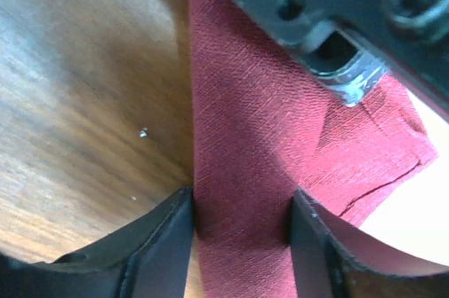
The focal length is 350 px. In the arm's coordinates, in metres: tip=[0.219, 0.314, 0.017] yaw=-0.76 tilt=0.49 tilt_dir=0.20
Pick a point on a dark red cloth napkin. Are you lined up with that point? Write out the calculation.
Dark red cloth napkin: at (274, 135)
Going straight down, the gripper lands at: (237, 192)
Offset right in the image: about 0.009 m
Offset up in the image: about 0.032 m
Image right, in the arm's axes = (cos(yaw), sin(yaw)) = (cos(-0.76), sin(-0.76)) = (0.725, -0.689)
Image up, in the arm's axes = (-sin(yaw), cos(yaw)) = (0.689, 0.725)
Move = offset right * image right + offset up * image up = 0.009 * (0.725, -0.689) + 0.032 * (0.689, 0.725) = (0.029, 0.017) m
Goal = tip + move = (0.219, 0.314) + (0.029, 0.017) = (0.248, 0.331) m
Distance to move = sqrt(0.029^2 + 0.017^2) = 0.034 m
Lined up (within 0.02 m)? 0.034 >= 0.02, so no
